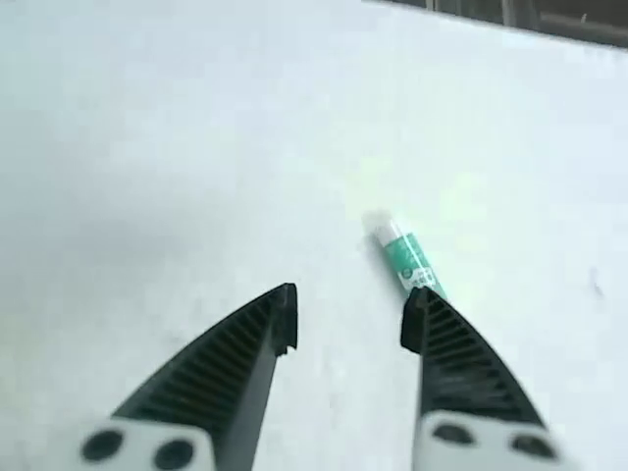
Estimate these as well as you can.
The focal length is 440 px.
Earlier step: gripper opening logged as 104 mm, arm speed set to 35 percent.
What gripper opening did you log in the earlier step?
104 mm

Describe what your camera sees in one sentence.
Two dark gripper fingers reach over a plain white surface where a small green-and-white tube is lying.

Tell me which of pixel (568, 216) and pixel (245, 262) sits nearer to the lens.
pixel (245, 262)

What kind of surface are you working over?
A plain white surface

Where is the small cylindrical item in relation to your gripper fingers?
It lies just beyond the tip of the right finger.

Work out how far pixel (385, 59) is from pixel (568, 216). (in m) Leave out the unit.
0.173

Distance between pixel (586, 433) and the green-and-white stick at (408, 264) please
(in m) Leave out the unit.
0.147

